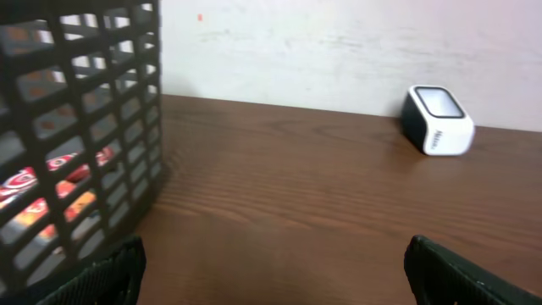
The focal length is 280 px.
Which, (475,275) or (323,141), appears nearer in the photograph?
(475,275)

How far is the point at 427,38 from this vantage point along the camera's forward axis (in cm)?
52.2

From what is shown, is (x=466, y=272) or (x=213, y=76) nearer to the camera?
(x=466, y=272)

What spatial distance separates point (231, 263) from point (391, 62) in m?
0.490

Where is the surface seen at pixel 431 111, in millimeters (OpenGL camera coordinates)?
(274, 72, -474)

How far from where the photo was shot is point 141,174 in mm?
276

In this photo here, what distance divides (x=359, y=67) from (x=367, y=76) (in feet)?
0.090

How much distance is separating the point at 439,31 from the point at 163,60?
1.825 ft

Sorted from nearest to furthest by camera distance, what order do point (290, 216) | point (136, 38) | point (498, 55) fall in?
point (136, 38)
point (290, 216)
point (498, 55)

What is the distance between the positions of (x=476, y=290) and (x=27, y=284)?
224 millimetres

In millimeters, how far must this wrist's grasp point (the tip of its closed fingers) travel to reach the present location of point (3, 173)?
141

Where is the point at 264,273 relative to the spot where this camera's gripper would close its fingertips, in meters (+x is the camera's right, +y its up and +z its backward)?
(-0.008, -0.084, -0.173)

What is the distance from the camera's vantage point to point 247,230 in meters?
0.312

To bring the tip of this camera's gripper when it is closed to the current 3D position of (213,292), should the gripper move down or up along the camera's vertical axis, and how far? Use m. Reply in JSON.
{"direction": "down", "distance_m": 0.093}

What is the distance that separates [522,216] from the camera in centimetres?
36.3

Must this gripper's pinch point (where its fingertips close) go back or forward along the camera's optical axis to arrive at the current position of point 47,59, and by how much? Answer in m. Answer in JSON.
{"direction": "forward", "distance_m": 0.050}

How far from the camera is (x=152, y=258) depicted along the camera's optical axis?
27.2 centimetres

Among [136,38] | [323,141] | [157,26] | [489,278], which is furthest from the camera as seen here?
[323,141]

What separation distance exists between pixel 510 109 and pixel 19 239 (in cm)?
78.6

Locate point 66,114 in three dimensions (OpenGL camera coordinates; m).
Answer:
(-0.129, 0.024, -0.170)

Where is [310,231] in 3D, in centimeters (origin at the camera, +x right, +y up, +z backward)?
(4.2, -9.0, -31.6)

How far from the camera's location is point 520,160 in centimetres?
48.9

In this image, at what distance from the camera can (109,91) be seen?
20.2 cm

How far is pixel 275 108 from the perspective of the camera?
60.0cm

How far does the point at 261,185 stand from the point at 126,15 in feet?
0.812

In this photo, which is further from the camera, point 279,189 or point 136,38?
point 279,189

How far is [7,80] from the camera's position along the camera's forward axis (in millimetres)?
128
